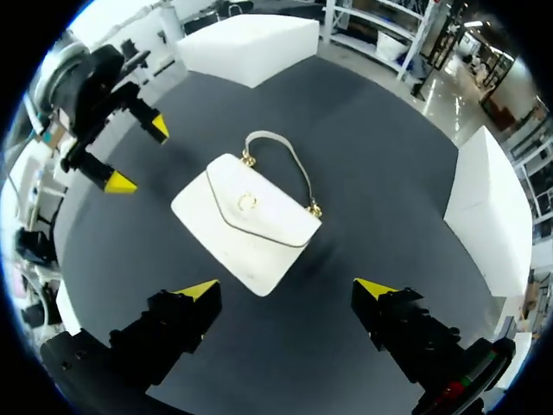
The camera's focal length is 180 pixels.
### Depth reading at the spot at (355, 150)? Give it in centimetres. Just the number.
33.7

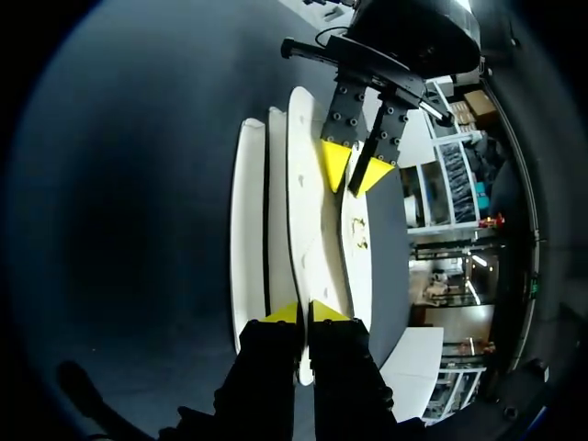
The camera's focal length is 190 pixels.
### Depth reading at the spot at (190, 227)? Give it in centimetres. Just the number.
10.9

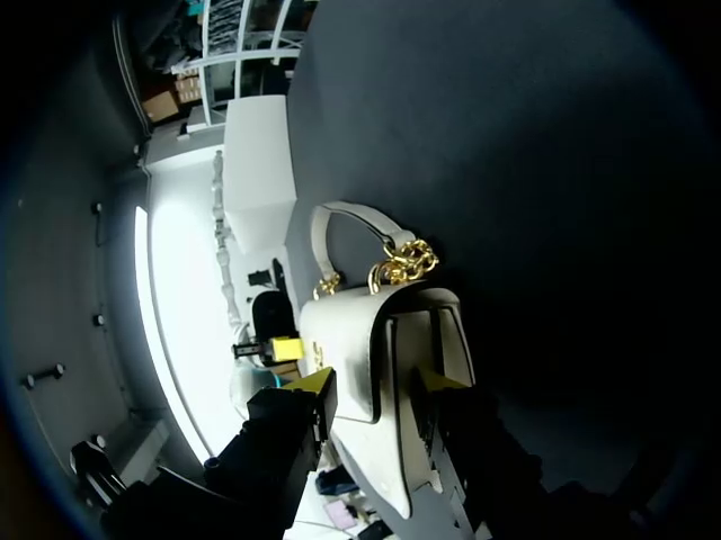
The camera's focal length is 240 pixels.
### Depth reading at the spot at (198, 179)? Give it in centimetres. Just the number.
223.1

